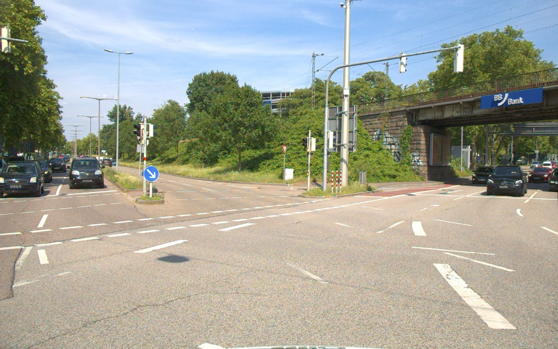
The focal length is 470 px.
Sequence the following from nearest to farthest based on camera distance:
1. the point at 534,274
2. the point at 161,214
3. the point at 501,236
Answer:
the point at 534,274 → the point at 501,236 → the point at 161,214

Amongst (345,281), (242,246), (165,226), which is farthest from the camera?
(165,226)

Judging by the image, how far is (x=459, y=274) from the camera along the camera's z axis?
22.1 feet

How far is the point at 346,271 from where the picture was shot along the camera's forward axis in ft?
22.5

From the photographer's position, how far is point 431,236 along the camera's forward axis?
10.4 meters

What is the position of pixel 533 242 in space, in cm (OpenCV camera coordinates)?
(514, 140, 967)

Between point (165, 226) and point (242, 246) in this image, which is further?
point (165, 226)

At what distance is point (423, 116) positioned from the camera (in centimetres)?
4226

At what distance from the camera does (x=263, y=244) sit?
30.3 feet

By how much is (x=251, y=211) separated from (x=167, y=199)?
6385mm

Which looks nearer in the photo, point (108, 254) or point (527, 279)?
point (527, 279)

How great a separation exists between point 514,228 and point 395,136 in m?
33.0

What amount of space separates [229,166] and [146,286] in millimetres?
45404

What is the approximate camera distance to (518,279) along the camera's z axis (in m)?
6.51

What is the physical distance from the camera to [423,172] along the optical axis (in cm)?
4159

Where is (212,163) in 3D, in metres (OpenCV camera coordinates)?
(-9.67, -1.02, 63.63)

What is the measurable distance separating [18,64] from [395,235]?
110 ft

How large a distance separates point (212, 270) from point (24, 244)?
15.6ft

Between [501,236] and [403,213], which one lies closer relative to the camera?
[501,236]

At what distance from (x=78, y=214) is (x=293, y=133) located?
3760 centimetres

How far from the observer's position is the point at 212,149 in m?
65.5

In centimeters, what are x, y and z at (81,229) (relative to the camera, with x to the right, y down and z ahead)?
(-490, 133, 1138)

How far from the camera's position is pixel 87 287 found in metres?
6.10
